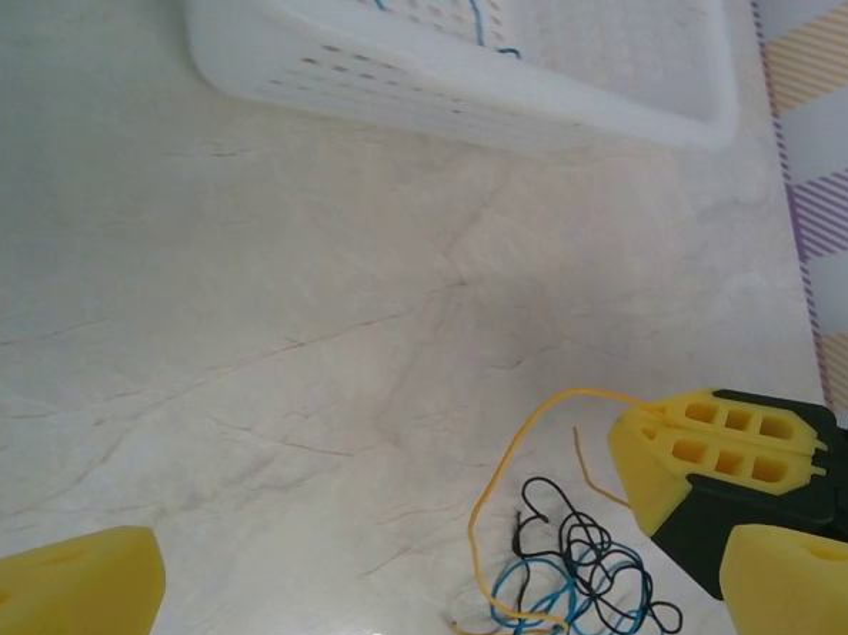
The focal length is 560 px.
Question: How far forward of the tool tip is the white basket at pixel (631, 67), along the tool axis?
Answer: 25.3 cm

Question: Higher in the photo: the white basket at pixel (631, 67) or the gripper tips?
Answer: the white basket at pixel (631, 67)

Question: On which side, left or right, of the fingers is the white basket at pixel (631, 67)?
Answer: right

